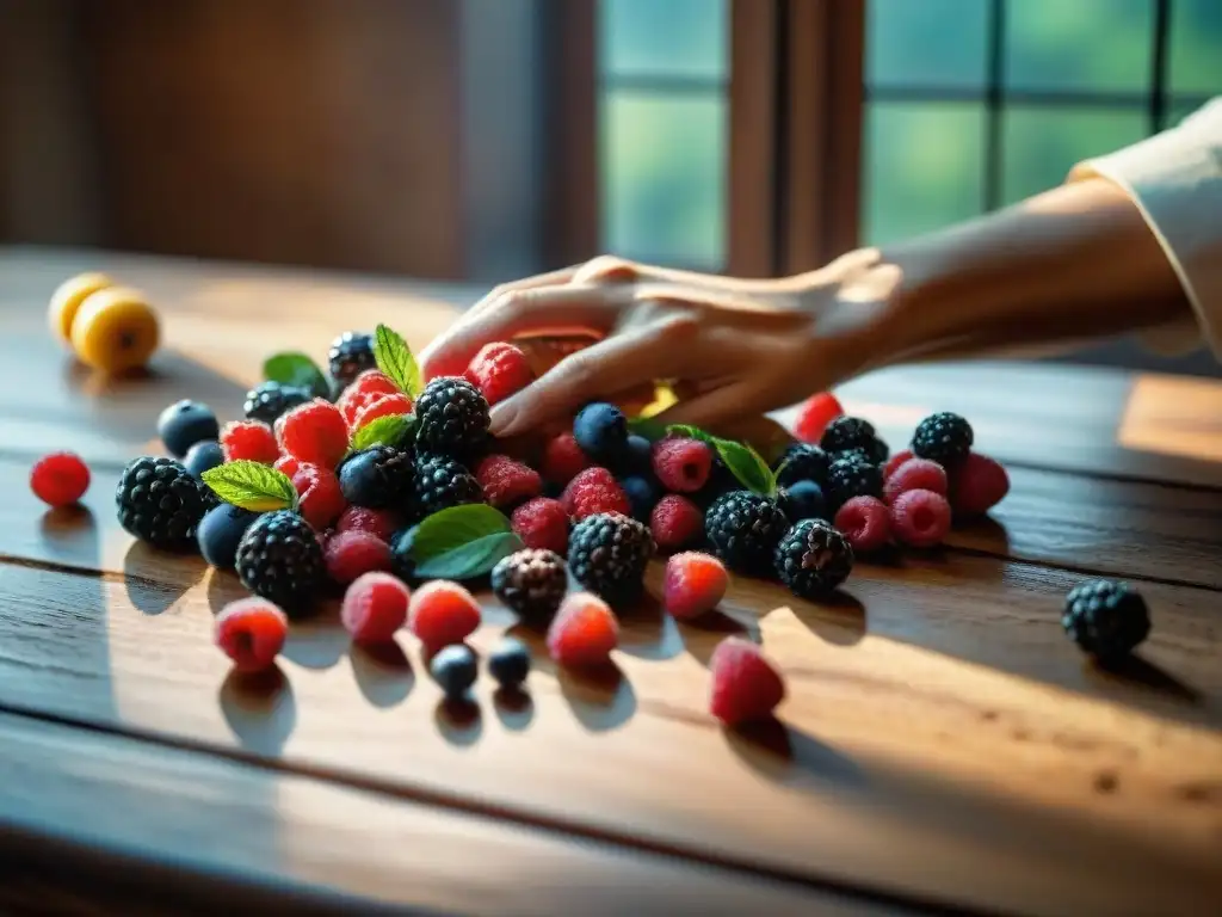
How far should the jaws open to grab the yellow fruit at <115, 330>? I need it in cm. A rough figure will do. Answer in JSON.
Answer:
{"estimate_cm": 3}
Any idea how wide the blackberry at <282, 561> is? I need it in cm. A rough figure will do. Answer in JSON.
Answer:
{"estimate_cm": 2}
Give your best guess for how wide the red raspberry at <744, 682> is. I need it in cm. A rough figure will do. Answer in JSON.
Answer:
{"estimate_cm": 2}
